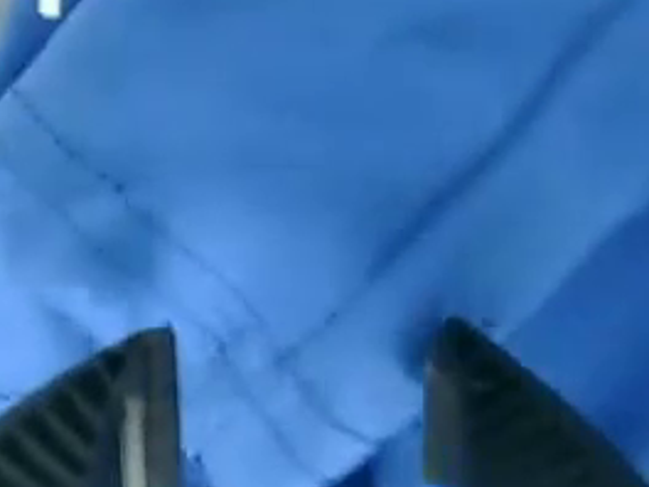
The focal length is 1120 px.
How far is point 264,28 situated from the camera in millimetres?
137

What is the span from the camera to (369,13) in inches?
5.33

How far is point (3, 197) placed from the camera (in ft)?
0.480

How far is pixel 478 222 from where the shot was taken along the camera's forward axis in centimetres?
13.4

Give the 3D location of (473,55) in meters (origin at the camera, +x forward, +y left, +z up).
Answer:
(0.133, -0.018, 0.022)

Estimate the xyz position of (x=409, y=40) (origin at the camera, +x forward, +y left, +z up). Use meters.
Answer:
(0.135, -0.010, 0.025)

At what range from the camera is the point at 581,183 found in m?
0.132

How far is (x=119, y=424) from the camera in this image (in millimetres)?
117

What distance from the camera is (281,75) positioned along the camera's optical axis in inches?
5.42

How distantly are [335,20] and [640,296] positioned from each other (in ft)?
0.165

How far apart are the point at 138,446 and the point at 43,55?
0.052m

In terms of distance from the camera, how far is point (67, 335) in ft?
0.510

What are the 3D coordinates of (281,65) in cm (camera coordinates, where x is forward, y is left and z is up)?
(13.8, 0.5, 2.2)

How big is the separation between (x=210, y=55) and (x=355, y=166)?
0.076 feet

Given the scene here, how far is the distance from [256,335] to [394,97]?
0.035 metres

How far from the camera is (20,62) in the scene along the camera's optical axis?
0.456 ft

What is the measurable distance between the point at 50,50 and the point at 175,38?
1.6cm
